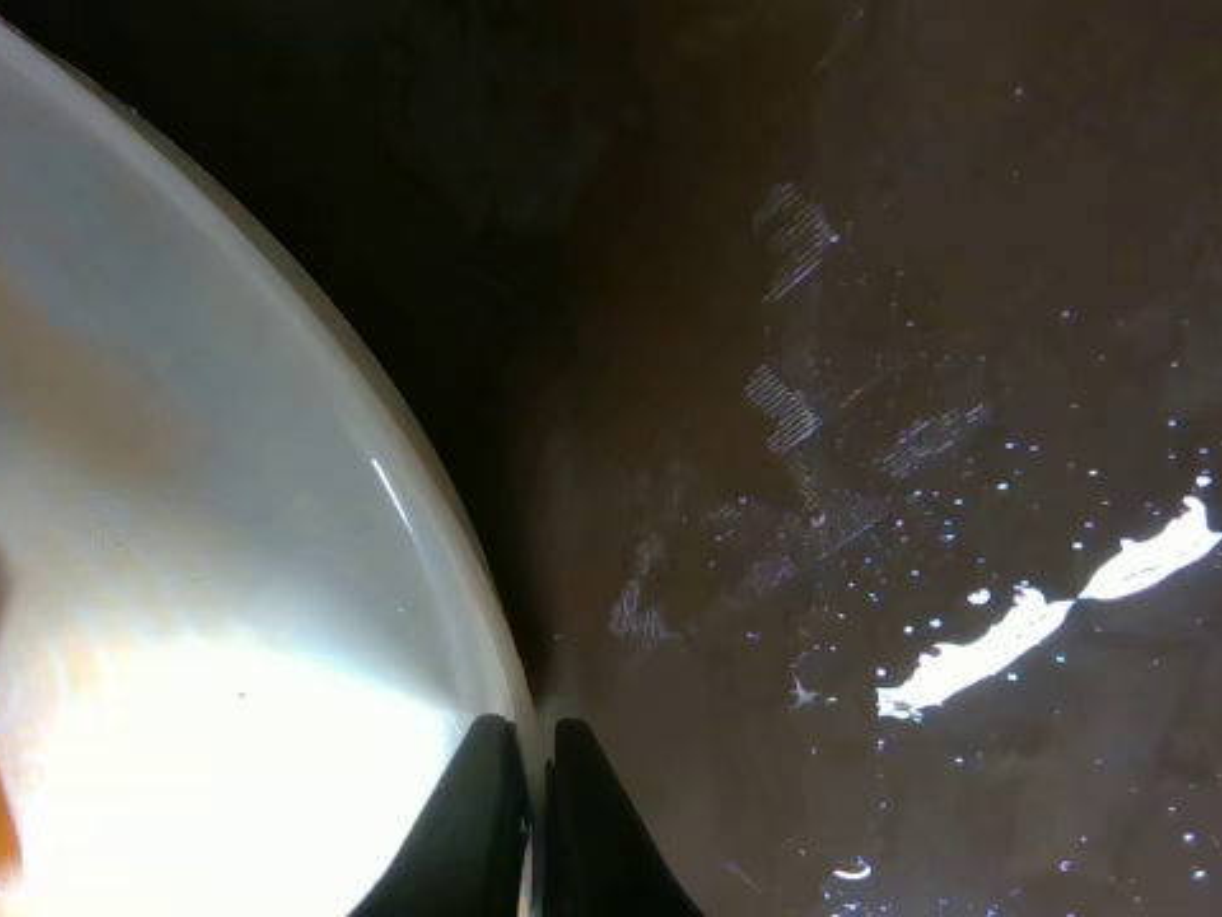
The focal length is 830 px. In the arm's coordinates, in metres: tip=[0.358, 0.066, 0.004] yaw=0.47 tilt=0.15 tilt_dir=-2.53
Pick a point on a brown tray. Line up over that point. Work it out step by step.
Brown tray: at (1047, 612)
Spot straight below the gripper: (542, 689)
Gap right in the image ≈ 0.055 m
Gap up in the image ≈ 0.018 m
Image right, in the arm's axes = (cos(yaw), sin(yaw)) = (cos(0.47), sin(0.47)) = (0.892, 0.453)
Image up, in the arm's axes = (-sin(yaw), cos(yaw)) = (-0.453, 0.892)
Move = gap right × image right + gap up × image up = 0.055 × (0.892, 0.453) + 0.018 × (-0.453, 0.892) = (0.041, 0.041) m
Target = tip + move = (0.358, 0.066) + (0.041, 0.041) = (0.399, 0.107) m
Distance to move = √(0.041² + 0.041²) = 0.058 m
Already lined up (within 0.02 m)? 0.058 ≥ 0.02, so no
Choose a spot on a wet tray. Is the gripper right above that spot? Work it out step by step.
Wet tray: at (945, 383)
Spot straight below the gripper: (542, 689)
Gap right in the image ≈ 0.040 m
Gap up in the image ≈ 0.044 m
Image right, in the arm's axes = (cos(yaw), sin(yaw)) = (cos(0.47), sin(0.47)) = (0.892, 0.453)
Image up, in the arm's axes = (-sin(yaw), cos(yaw)) = (-0.453, 0.892)
Move = gap right × image right + gap up × image up = 0.040 × (0.892, 0.453) + 0.044 × (-0.453, 0.892) = (0.016, 0.057) m
Target = tip + move = (0.358, 0.066) + (0.016, 0.057) = (0.374, 0.123) m
Distance to move = √(0.016² + 0.057²) = 0.059 m
Lined up (within 0.02 m)? 0.059 ≥ 0.02, so no
